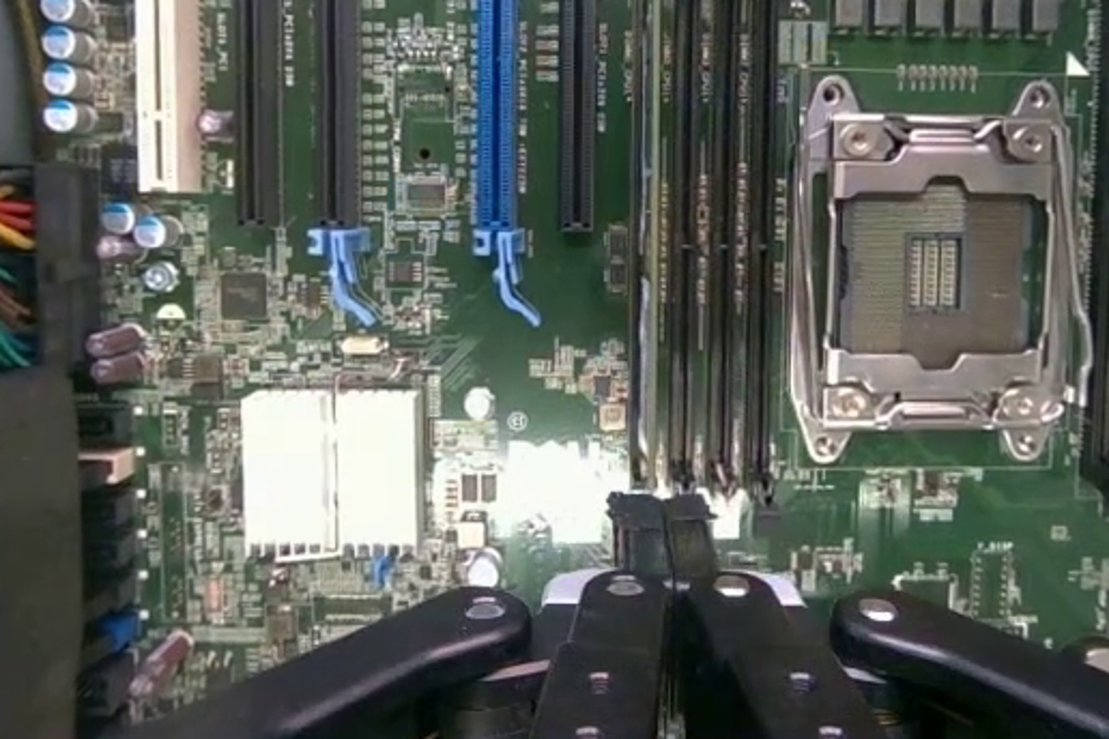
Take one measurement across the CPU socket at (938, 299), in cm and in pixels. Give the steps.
Actual size ≈ 8.3 cm
Opposite edges: (936, 118), (940, 429)
Apparent size = sqrt((940 - 936)^2 + (429 - 118)^2) = 311 px
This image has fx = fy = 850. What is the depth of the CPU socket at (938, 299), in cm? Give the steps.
Distance = focal length * actual size / apparent size = 850 * 8.3 / 311 = 22.7 cm
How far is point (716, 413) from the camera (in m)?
0.23
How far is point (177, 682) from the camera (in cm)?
22.9
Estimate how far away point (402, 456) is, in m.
0.22
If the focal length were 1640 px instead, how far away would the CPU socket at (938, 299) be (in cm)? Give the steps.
Distance = focal length * actual size / apparent size = 1640 * 8.3 / 311 = 43.8 cm
